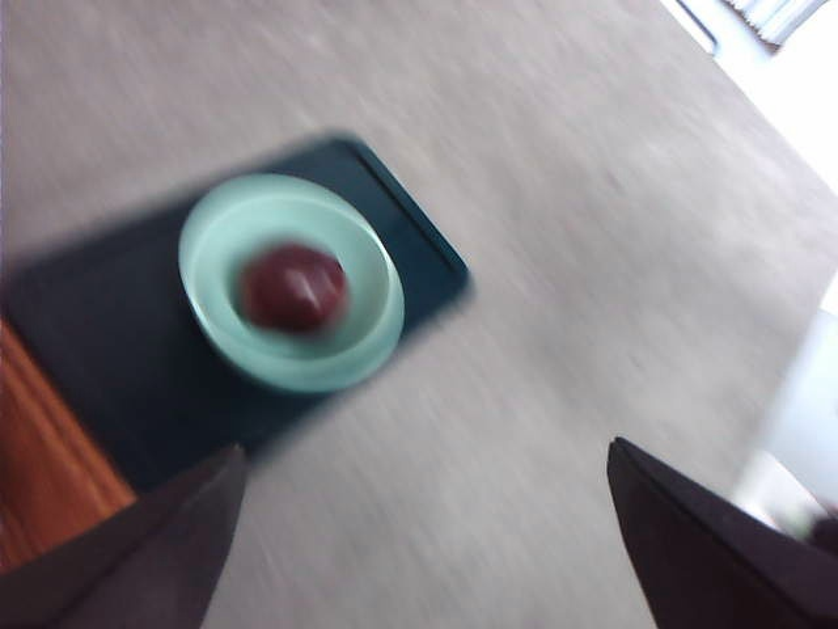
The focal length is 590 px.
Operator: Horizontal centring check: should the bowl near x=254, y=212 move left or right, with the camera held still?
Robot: right
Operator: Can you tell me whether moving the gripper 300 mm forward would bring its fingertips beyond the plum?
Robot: yes
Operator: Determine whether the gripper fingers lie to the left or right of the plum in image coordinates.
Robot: right
